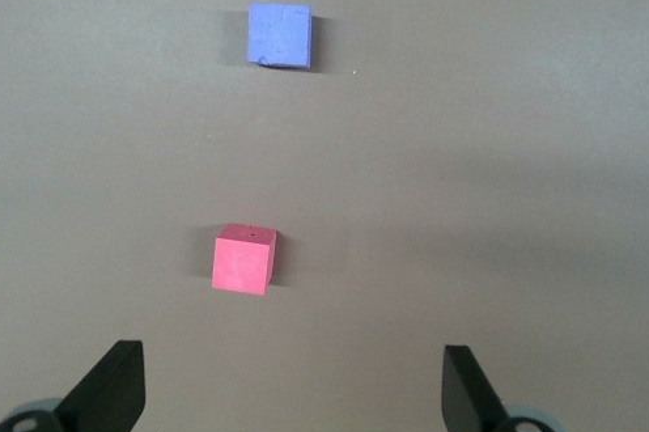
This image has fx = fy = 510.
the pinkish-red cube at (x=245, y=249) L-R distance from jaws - 3 inches to the left
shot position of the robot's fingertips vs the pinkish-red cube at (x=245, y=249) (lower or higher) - lower
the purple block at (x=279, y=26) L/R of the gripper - left
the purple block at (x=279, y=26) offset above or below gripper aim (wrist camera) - 7 inches up
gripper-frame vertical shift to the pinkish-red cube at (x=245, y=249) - 2 inches down
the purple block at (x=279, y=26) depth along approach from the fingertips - 14 inches
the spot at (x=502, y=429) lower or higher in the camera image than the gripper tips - lower
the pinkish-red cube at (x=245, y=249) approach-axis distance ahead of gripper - 15 inches
